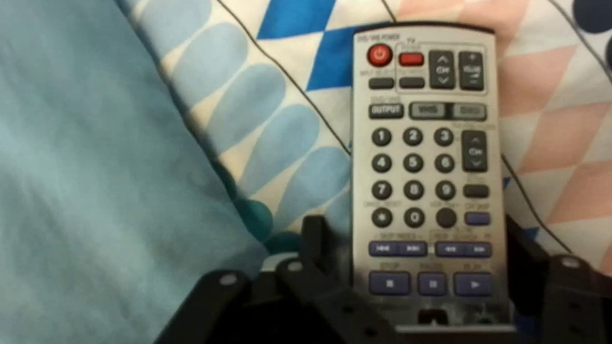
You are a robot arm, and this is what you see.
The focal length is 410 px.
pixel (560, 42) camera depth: 0.141 m
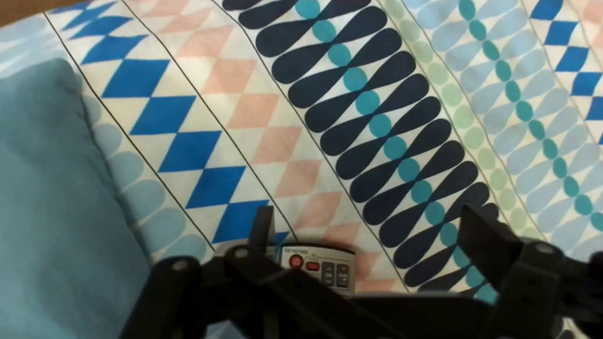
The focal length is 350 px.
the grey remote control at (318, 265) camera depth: 0.214 m
